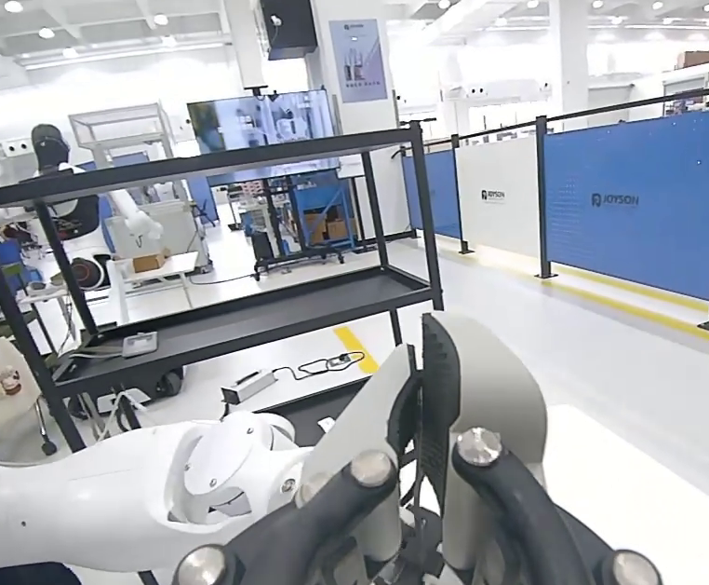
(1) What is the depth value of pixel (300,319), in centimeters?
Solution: 89.6
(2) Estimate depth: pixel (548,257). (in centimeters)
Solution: 269.8
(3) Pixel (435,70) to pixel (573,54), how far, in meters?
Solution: 1.554
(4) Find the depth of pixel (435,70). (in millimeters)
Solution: 5281
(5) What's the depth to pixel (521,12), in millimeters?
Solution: 5097
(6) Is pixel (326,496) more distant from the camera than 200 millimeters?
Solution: no
